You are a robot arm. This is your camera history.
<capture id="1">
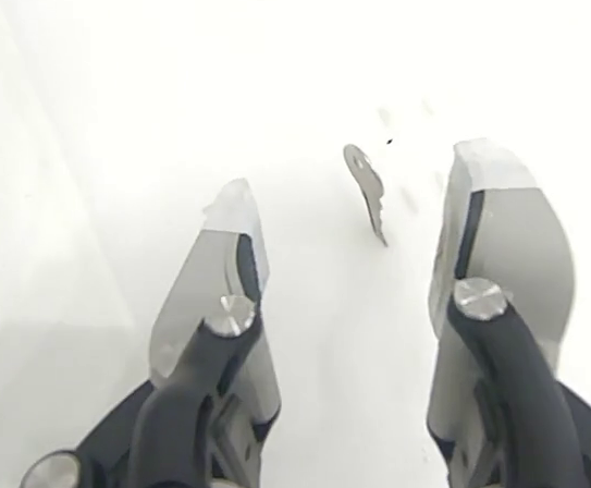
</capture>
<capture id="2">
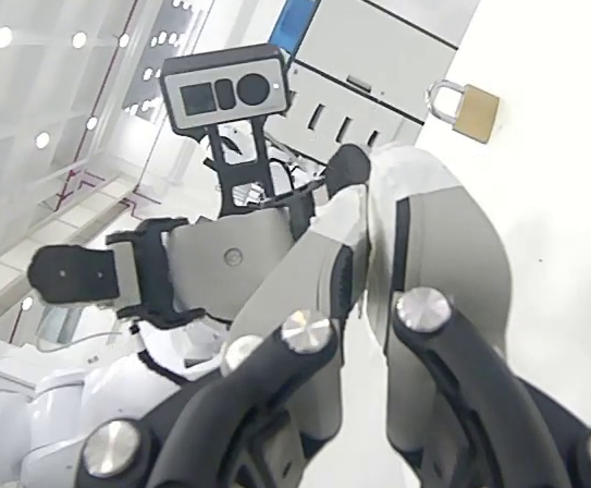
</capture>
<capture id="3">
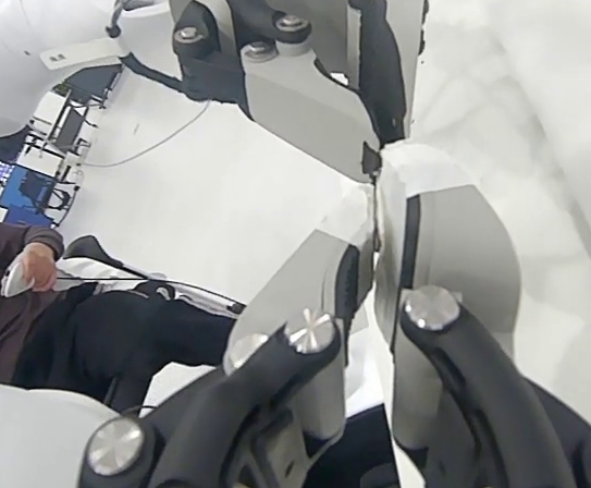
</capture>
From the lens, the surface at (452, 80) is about 0.27 metres away.
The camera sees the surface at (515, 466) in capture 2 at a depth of 0.07 metres.
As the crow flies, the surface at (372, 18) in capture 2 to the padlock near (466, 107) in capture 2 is 1.85 metres.
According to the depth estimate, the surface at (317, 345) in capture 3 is 0.08 metres from the camera.
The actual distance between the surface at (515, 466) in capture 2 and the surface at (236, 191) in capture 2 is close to 0.27 metres.
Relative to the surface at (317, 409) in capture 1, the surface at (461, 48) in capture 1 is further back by 0.03 metres.
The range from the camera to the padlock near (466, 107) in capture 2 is 0.43 metres.
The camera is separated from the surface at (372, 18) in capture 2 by 2.07 metres.
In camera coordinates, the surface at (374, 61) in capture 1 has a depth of 0.18 metres.
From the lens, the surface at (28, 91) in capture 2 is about 5.11 metres away.
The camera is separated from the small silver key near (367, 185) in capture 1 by 0.17 metres.
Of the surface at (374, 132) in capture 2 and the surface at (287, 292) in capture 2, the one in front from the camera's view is the surface at (287, 292) in capture 2.
